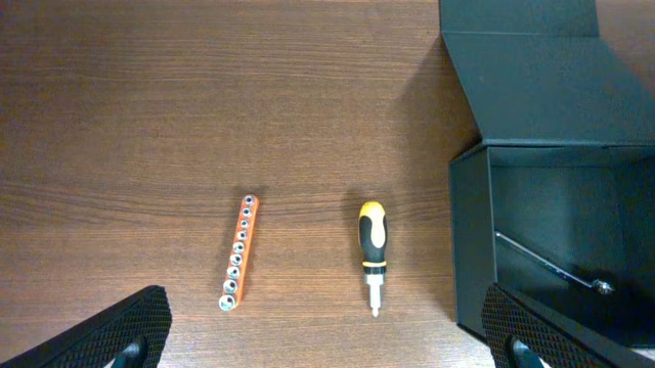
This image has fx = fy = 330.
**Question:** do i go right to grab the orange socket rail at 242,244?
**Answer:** no

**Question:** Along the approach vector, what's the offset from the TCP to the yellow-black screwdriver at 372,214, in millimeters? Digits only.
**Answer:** 226

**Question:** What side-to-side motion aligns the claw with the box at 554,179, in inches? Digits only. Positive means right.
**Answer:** 10.4

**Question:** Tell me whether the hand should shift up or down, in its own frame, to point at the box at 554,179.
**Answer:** down

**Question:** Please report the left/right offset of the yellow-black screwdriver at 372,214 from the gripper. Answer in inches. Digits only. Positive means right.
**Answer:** 1.8

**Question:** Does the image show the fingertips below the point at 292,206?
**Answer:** yes

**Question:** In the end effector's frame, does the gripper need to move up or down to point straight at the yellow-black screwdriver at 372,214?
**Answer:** down

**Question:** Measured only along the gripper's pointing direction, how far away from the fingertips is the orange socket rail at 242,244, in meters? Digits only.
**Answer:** 0.215

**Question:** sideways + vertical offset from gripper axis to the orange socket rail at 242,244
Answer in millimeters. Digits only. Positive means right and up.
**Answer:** -91, -138

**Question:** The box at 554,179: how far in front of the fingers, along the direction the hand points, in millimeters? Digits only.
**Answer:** 279

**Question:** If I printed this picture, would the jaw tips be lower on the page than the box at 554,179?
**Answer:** yes

